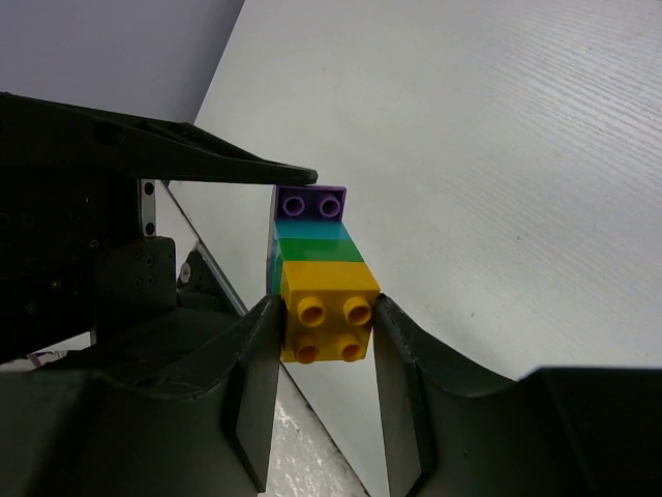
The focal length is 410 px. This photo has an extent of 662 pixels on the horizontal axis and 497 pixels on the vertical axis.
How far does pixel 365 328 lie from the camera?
138mm

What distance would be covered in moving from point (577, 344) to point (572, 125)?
0.494 feet

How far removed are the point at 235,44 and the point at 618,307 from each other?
561 millimetres

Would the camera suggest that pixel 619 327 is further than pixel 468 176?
No

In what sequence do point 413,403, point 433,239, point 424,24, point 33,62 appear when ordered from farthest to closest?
point 33,62 → point 424,24 → point 433,239 → point 413,403

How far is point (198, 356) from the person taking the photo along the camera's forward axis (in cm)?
8.9

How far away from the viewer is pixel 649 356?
24.5cm

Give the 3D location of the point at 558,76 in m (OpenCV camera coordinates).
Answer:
(0.167, -0.123, 0.291)

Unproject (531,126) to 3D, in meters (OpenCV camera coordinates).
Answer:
(0.152, -0.089, 0.301)

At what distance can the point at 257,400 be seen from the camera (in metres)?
0.095

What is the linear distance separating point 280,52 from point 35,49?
31.2 centimetres

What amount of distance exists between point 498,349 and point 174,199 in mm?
543

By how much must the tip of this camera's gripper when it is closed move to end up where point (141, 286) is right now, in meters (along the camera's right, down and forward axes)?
(-0.088, -0.002, 0.042)

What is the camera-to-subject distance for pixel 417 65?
1.222ft

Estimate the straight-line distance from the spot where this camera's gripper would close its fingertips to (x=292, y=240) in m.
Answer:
0.029

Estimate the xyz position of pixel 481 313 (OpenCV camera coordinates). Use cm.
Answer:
(12.0, 5.1, 31.5)

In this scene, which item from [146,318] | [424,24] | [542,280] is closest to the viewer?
[146,318]

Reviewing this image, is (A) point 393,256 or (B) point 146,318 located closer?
(B) point 146,318

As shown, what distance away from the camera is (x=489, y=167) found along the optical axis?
0.320 meters

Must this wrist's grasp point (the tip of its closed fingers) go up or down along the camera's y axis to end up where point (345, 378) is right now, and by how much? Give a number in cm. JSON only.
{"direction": "down", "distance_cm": 10.8}

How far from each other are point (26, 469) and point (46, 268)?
146mm

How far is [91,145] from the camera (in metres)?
0.132

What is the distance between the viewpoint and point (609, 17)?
0.896ft

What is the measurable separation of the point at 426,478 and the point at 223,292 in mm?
495

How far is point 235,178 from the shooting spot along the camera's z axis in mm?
156

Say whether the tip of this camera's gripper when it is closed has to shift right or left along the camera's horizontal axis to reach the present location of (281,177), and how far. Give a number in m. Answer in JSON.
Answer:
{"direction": "left", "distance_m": 0.018}

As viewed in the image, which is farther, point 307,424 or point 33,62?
point 33,62
